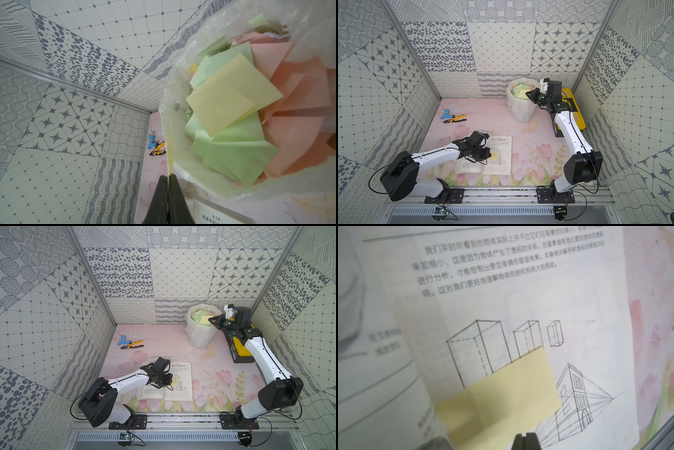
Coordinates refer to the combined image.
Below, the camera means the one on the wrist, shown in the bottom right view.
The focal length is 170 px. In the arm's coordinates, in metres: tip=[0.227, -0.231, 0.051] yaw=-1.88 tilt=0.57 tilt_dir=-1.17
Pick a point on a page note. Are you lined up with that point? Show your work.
Page note: at (510, 397)
Where the gripper would land: (508, 417)
Error right in the picture ≈ 0.001 m
Error up in the picture ≈ 0.015 m
Picture right, in the arm's axes = (cos(yaw), sin(yaw)) = (cos(-1.88), sin(-1.88)) = (-0.304, -0.953)
Picture up, in the arm's axes = (-sin(yaw), cos(yaw)) = (0.953, -0.304)
Move = error right * picture right + error up * picture up = 0.001 * (-0.304, -0.953) + 0.015 * (0.953, -0.304) = (0.014, -0.006) m
Goal = tip + move = (0.227, -0.231) + (0.014, -0.006) = (0.241, -0.237) m
Length of the move = sqrt(0.014^2 + (-0.006)^2) = 0.015 m
Lined up (within 0.02 m)? 0.015 < 0.02, so yes
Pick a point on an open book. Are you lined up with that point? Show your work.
Open book: at (586, 295)
Where the gripper would land: (508, 417)
Error right in the picture ≈ 0.068 m
Error up in the picture ≈ 0.088 m
Picture right, in the arm's axes = (cos(yaw), sin(yaw)) = (cos(-1.88), sin(-1.88)) = (-0.304, -0.953)
Picture up, in the arm's axes = (-sin(yaw), cos(yaw)) = (0.953, -0.304)
Move = error right * picture right + error up * picture up = 0.068 * (-0.304, -0.953) + 0.088 * (0.953, -0.304) = (0.063, -0.092) m
Goal = tip + move = (0.227, -0.231) + (0.063, -0.092) = (0.290, -0.323) m
Length of the move = sqrt(0.063^2 + (-0.092)^2) = 0.112 m
Lined up (within 0.02 m)? 0.112 >= 0.02, so no
